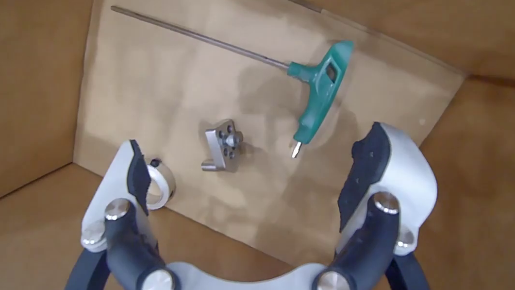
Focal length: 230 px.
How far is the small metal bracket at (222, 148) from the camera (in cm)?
17.6
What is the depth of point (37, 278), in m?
0.136
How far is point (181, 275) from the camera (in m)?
0.061
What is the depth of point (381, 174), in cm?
7.8
